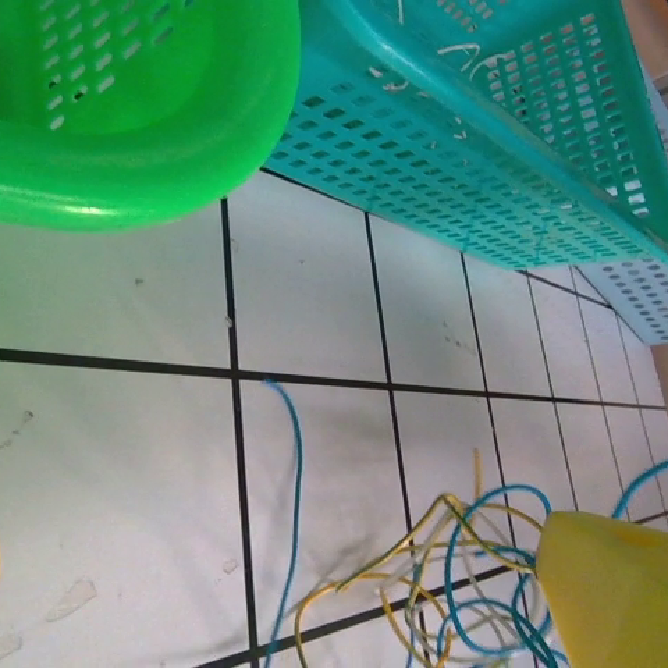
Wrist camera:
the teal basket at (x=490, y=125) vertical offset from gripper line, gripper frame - up by 5.5 centimeters
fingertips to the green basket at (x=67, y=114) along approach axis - 10.8 centimeters
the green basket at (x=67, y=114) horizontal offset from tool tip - left by 5.9 centimeters
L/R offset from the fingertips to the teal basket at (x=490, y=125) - right by 7.2 centimeters
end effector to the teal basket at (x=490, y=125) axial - 11.8 centimeters
